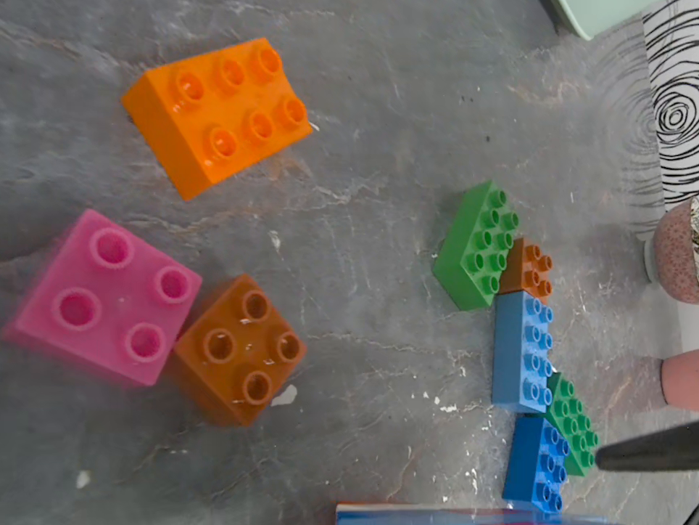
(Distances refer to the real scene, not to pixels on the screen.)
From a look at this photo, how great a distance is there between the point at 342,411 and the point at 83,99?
12.7cm

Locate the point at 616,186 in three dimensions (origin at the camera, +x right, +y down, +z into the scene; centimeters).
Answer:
(28.8, -7.6, 49.3)

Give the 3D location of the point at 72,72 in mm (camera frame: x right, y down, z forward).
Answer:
(-75, -48, 157)

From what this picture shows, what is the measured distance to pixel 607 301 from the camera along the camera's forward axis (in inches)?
16.56

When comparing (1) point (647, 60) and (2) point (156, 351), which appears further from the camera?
(1) point (647, 60)

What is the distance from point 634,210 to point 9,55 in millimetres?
559

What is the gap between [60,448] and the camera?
0.135 m

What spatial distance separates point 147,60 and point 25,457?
0.114m

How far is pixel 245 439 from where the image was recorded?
167mm

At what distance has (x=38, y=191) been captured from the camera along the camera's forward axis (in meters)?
0.145

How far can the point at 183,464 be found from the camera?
0.500ft

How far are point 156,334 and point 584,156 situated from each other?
41.9cm

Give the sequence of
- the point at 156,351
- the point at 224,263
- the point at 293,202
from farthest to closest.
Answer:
1. the point at 293,202
2. the point at 224,263
3. the point at 156,351

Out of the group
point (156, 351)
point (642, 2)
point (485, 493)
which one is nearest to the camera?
point (156, 351)

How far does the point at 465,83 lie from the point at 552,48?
164 millimetres

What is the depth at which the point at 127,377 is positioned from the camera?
13.1 cm

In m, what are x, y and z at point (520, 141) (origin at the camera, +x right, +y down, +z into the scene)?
(0.126, -0.081, 0.347)

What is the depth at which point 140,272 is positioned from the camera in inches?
5.43

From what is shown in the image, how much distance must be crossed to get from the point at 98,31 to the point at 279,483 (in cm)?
14.4

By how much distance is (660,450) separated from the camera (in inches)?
4.71

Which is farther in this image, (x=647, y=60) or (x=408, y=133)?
(x=647, y=60)

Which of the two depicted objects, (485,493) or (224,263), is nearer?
(224,263)

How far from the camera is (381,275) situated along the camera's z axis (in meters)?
0.225
